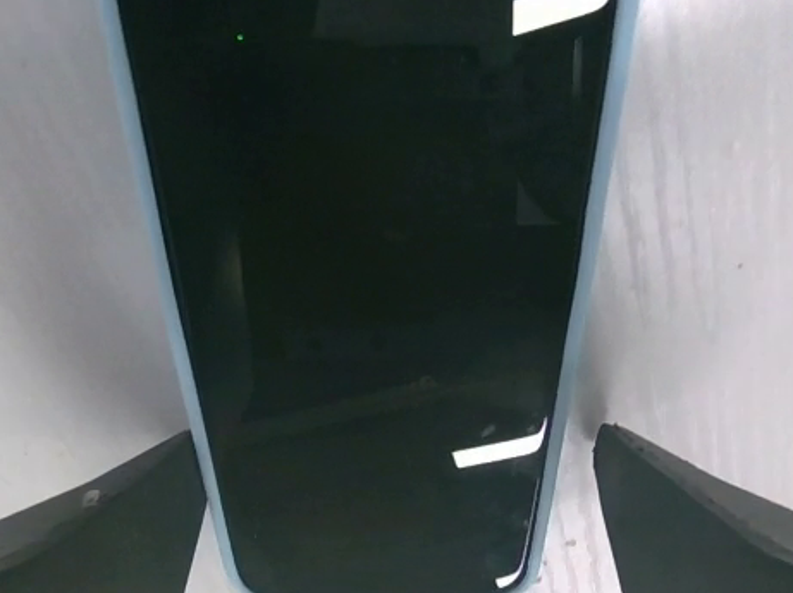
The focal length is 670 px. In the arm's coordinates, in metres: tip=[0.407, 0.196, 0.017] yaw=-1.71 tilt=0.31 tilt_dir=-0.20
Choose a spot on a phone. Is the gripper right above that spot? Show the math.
Phone: pixel (374, 121)
Spot straight below the gripper: (401, 440)
Gap right in the picture ≈ -0.004 m
Gap up in the picture ≈ 0.071 m
Picture right, in the arm's axes = (cos(yaw), sin(yaw)) = (cos(-1.71), sin(-1.71)) = (-0.139, -0.990)
Picture up, in the arm's axes = (-sin(yaw), cos(yaw)) = (0.990, -0.139)
Move = gap right * picture right + gap up * picture up = -0.004 * (-0.139, -0.990) + 0.071 * (0.990, -0.139) = (0.071, -0.006) m
Target = tip + move = (0.407, 0.196) + (0.071, -0.006) = (0.478, 0.190) m
Length of the move = sqrt(0.071^2 + (-0.006)^2) = 0.071 m
Lined up (within 0.02 m)? 0.071 >= 0.02, so no
